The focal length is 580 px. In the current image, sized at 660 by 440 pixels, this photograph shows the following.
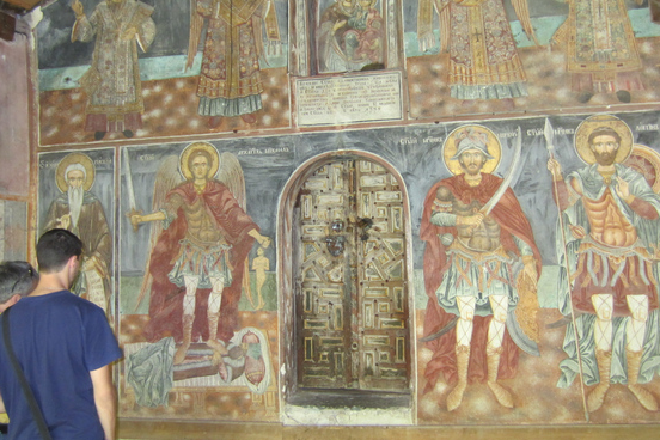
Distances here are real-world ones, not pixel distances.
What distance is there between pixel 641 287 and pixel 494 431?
179 centimetres

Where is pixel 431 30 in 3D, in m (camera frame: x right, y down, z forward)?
(0.97, -1.82, 5.60)

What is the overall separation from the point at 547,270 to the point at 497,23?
2.33 m

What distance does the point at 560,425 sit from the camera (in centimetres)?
519

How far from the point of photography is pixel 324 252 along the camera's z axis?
606 centimetres

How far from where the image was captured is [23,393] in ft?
8.68

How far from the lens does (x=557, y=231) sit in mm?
5295

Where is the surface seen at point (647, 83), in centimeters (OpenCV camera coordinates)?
(283, -122, 528)

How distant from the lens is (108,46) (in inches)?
239

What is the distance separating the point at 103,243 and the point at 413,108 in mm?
3397

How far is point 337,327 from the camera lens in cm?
602

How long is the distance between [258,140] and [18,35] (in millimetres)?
2963

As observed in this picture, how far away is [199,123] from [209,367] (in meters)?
2.43

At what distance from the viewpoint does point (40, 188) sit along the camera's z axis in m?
6.14

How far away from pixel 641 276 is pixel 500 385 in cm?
155

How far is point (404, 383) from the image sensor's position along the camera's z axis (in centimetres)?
588

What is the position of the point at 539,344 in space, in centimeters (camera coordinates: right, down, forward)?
(186, 111, 526)

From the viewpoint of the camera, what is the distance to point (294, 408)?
5609 mm
